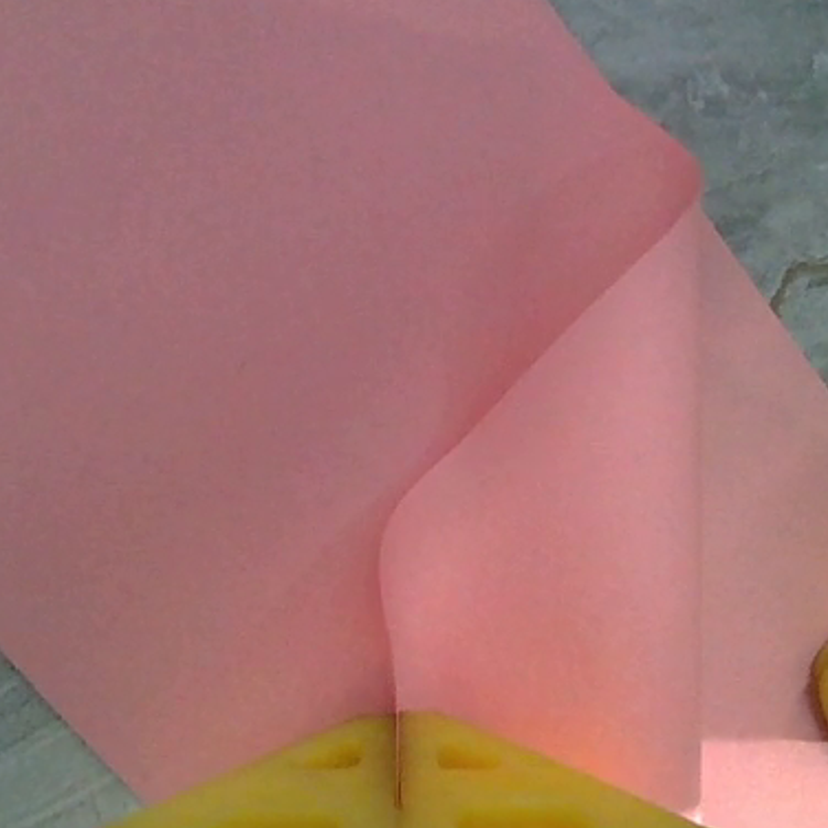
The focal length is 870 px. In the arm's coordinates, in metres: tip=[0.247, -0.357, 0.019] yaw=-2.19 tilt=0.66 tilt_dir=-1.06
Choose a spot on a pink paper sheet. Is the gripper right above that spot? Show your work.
Pink paper sheet: at (225, 274)
Spot straight below the gripper: (387, 761)
Offset right in the image ≈ -0.019 m
Offset up in the image ≈ 0.051 m
Image right, in the arm's axes = (cos(yaw), sin(yaw)) = (cos(-2.19), sin(-2.19)) = (-0.580, -0.814)
Image up, in the arm's axes = (-sin(yaw), cos(yaw)) = (0.814, -0.580)
Move = offset right × image right + offset up × image up = -0.019 × (-0.580, -0.814) + 0.051 × (0.814, -0.580) = (0.053, -0.014) m
New position = tip + move = (0.247, -0.357) + (0.053, -0.014) = (0.300, -0.371) m
Length of the move = √(0.053² + (-0.014)²) = 0.055 m
Lined up (within 0.02 m)? 0.055 ≥ 0.02, so no
